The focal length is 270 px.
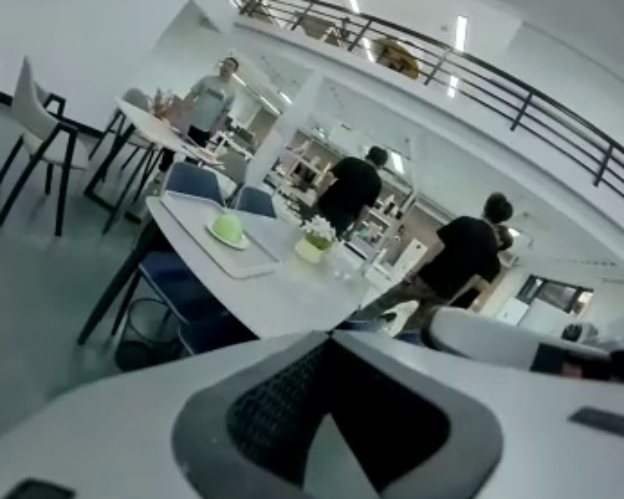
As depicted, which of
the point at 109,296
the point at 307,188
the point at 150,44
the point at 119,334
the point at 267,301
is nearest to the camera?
the point at 267,301

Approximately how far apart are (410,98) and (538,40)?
228.6 centimetres

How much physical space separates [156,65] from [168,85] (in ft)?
1.457

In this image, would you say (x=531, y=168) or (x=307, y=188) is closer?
(x=531, y=168)

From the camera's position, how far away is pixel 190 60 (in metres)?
4.056

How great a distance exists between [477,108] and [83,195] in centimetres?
404.2

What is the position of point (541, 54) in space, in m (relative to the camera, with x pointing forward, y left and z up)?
(2.447, -3.221, 2.587)

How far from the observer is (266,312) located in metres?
0.679

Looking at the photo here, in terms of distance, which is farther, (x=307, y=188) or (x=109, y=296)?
(x=307, y=188)

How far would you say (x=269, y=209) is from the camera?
1.619m

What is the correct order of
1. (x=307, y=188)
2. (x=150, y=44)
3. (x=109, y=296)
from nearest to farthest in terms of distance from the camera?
(x=109, y=296) → (x=150, y=44) → (x=307, y=188)

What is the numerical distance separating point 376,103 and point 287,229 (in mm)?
2698

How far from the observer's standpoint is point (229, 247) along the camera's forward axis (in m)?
0.829

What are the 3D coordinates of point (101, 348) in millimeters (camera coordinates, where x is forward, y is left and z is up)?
(1013, 895, -454)

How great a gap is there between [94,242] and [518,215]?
5.503m

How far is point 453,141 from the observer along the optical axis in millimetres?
2816

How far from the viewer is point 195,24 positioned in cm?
364.1

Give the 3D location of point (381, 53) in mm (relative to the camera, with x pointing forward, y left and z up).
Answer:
(3277, -1015, 2864)

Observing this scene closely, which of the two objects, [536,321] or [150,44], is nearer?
[150,44]

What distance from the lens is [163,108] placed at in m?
1.394

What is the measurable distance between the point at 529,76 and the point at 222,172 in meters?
4.134

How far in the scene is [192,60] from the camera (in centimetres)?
407.7

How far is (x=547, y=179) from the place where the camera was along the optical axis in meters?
2.466
